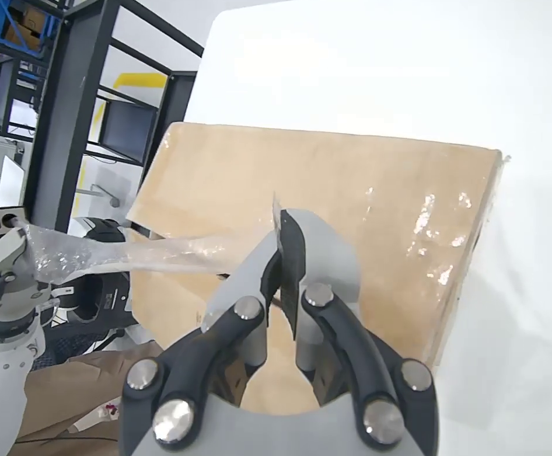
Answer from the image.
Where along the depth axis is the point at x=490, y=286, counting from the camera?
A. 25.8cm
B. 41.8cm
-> A
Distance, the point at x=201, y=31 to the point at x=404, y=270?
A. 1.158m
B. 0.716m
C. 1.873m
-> C
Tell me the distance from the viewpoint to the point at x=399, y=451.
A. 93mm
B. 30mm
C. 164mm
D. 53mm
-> D
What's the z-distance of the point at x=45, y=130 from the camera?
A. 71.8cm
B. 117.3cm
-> A
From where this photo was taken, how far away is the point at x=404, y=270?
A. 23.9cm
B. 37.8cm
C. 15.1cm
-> C
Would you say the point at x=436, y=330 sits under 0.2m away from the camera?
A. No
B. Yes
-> B
